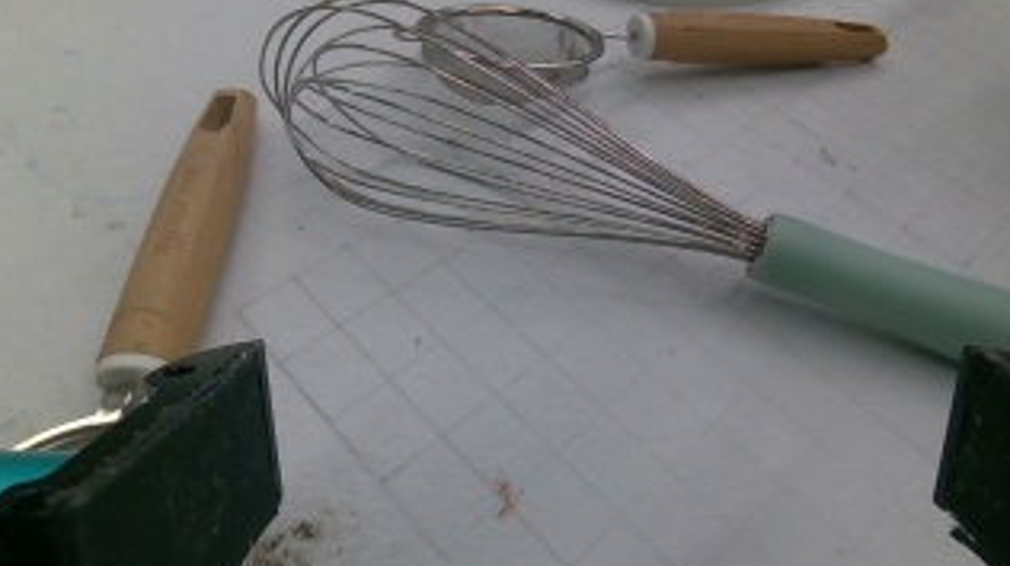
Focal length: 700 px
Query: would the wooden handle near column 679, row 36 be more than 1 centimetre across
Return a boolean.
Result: true
